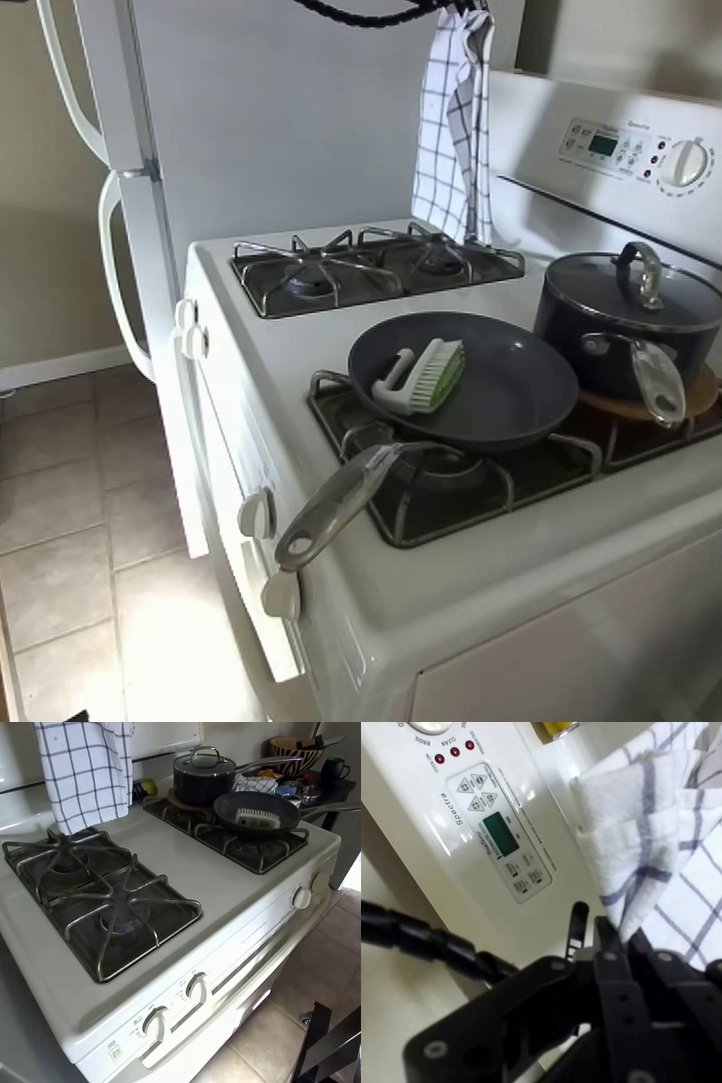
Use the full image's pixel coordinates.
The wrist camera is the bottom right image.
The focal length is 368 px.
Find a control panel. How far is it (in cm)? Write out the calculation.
Location: (506, 832)
Opposite edges: (464, 771), (534, 894)
Size in pixels = sqrt((534 - 464)^2 + (894 - 771)^2) = 142 px
Physical size ≈ 14.6 cm
Depth = focal length * physical size / size in pixels = 368 * 14.6 / 142 = 37.8 cm
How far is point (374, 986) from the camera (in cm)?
46.3
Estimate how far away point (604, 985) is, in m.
0.10
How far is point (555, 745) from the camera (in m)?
0.48
